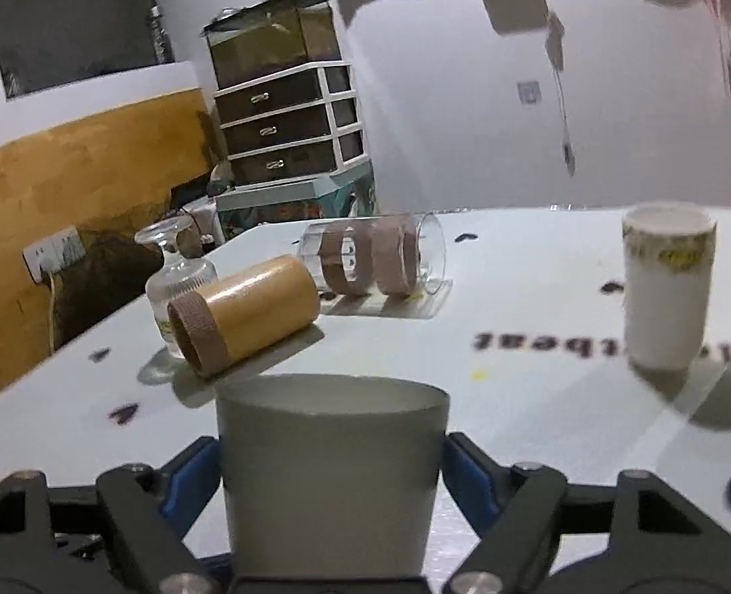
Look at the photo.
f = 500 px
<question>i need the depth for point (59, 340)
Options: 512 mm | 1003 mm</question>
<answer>1003 mm</answer>
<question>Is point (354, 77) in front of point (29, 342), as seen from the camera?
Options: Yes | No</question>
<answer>No</answer>
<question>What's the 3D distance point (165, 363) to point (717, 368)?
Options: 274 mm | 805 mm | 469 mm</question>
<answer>469 mm</answer>
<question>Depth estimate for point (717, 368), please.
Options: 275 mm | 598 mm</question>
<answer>275 mm</answer>
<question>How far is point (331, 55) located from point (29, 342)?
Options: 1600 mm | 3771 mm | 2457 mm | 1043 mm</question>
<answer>1043 mm</answer>
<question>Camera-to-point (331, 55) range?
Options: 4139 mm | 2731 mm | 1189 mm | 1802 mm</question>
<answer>1189 mm</answer>
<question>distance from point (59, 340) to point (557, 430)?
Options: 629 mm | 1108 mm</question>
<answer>1108 mm</answer>
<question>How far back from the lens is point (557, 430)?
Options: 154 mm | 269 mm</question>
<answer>269 mm</answer>
